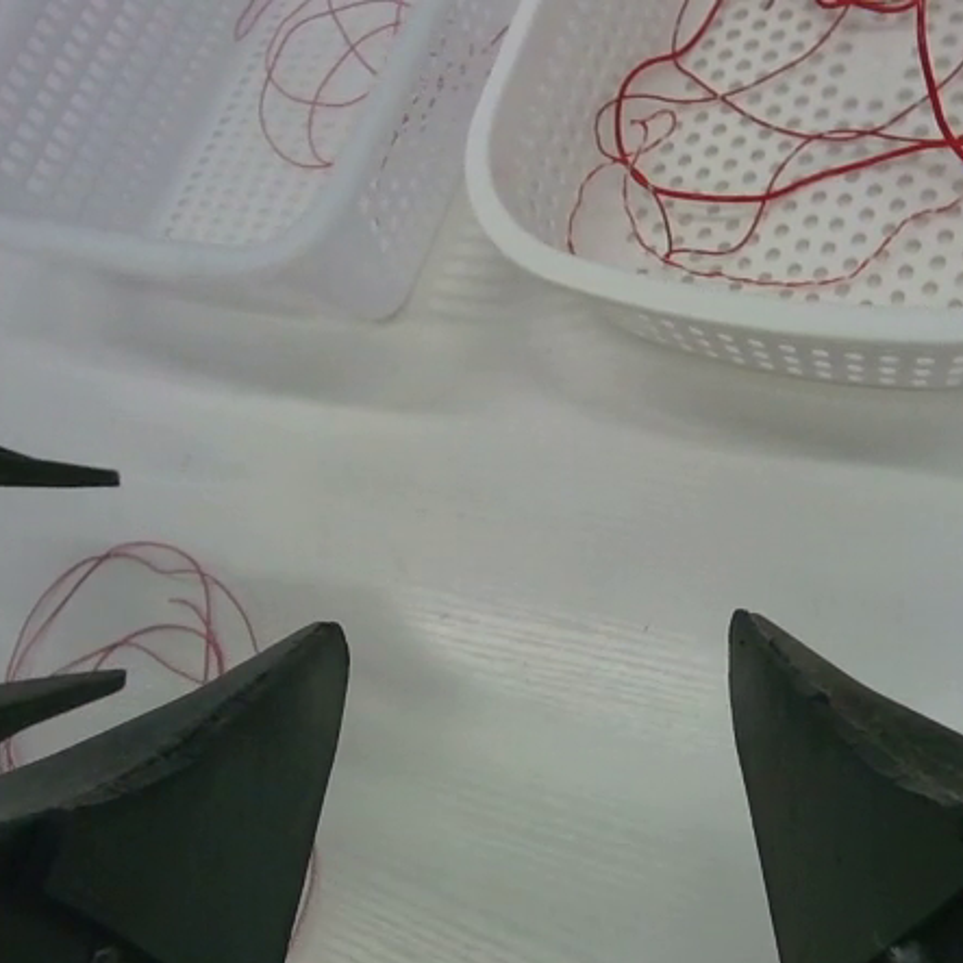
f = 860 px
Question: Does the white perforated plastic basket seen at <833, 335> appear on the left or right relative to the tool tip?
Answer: Right

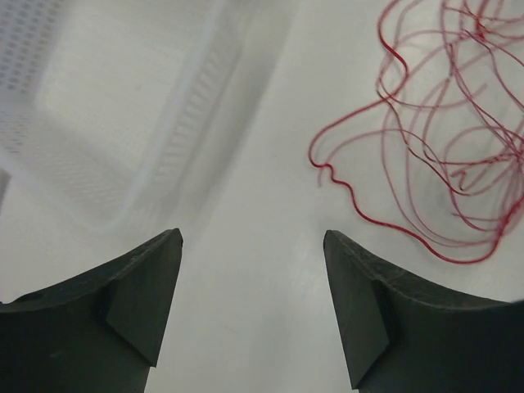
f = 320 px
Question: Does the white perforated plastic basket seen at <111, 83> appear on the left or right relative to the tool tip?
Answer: Left

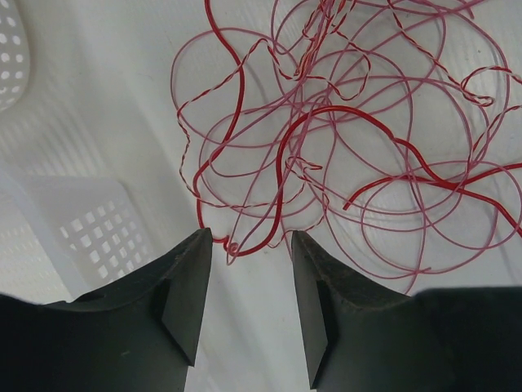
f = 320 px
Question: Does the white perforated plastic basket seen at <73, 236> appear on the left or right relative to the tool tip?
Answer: Left

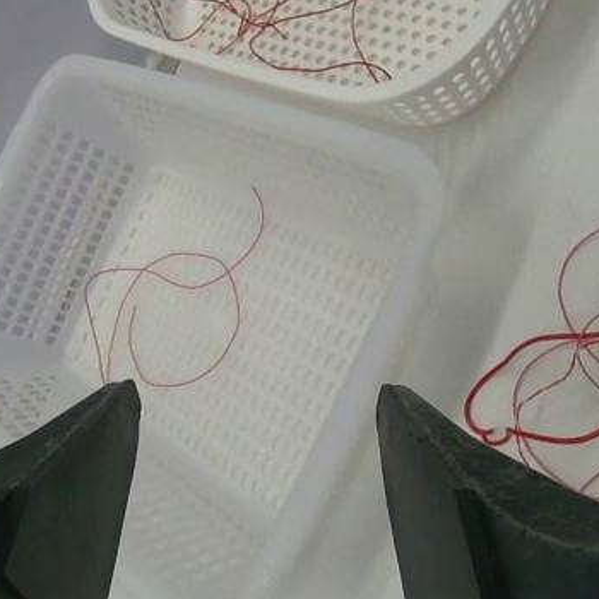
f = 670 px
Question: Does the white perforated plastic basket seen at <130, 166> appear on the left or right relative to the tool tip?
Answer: Left

